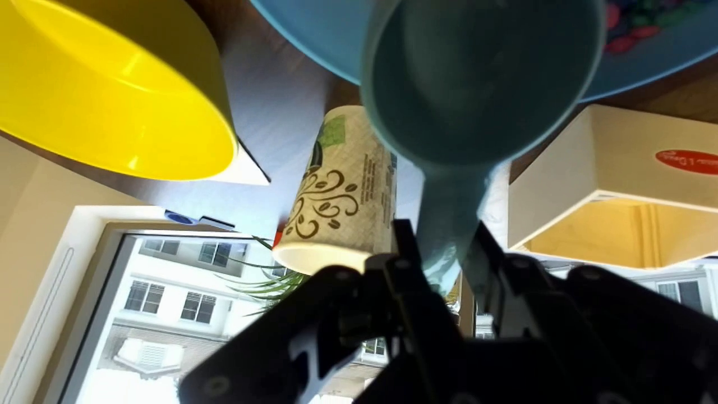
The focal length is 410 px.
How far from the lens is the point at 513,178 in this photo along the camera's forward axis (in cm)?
38.4

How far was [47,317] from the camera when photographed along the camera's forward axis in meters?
1.288

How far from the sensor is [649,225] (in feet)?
1.192

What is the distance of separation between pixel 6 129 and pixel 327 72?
8.43 inches

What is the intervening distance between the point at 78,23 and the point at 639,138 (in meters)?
0.362

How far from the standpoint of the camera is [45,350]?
1.271m

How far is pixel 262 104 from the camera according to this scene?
0.326m

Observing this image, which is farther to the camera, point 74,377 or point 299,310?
point 74,377

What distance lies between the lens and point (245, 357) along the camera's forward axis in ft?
0.289

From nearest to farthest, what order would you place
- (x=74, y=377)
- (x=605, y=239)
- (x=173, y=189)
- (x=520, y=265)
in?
(x=520, y=265), (x=605, y=239), (x=173, y=189), (x=74, y=377)

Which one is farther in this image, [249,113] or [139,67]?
[249,113]

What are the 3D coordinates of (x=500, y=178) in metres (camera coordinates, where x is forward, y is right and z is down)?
(0.386, 0.130, -0.023)

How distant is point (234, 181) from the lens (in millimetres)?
464

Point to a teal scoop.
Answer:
(482,84)

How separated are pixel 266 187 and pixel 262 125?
0.136m

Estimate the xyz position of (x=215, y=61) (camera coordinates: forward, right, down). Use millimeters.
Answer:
(239, -85, -83)

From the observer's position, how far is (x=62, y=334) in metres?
1.328

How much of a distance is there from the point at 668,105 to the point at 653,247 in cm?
15.2
